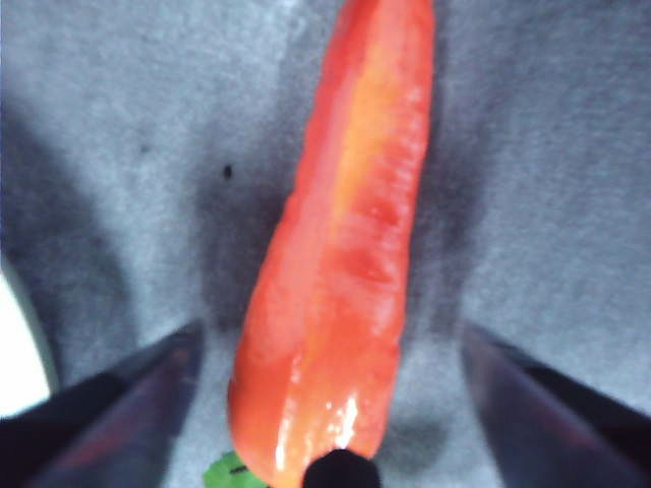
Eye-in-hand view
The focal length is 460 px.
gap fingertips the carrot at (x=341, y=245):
37 mm
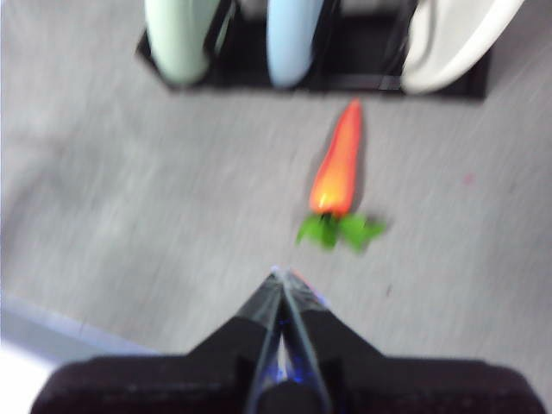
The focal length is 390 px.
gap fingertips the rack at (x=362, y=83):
348 mm
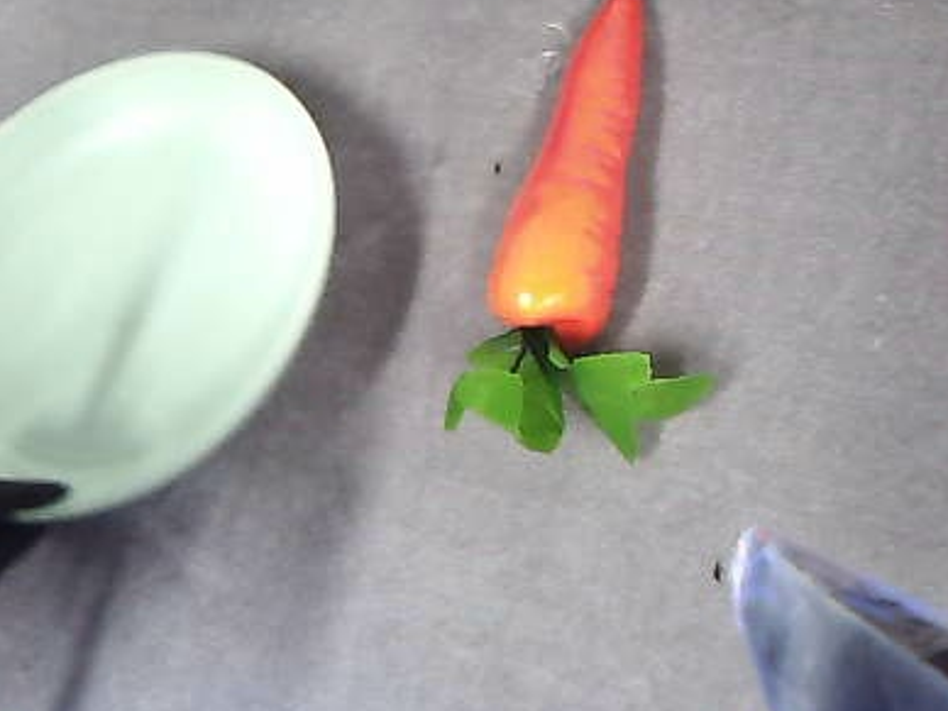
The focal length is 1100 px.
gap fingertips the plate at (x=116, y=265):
335 mm
